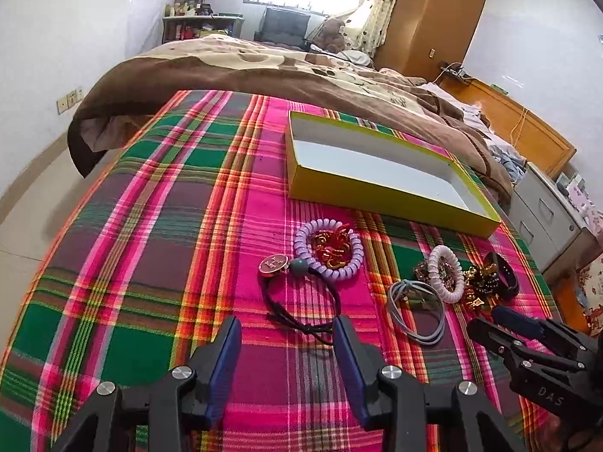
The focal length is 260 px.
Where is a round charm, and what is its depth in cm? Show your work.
Position in the image: (273, 264)
Endpoints: (259, 270), (288, 257)
Apparent size = √((288 - 259)² + (270 - 257)²) = 32 px
Physical size ≈ 2.1 cm
Depth = focal length · physical size / apparent size = 260 · 2.1 / 32 = 17.1 cm
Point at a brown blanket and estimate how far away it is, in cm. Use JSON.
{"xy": [135, 89], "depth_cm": 55.6}
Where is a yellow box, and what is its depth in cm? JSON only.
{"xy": [338, 163], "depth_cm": 29.9}
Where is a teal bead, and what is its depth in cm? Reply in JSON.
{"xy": [297, 265], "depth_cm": 17.6}
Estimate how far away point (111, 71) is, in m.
0.546
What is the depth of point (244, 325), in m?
0.149
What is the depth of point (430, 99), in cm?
115.1
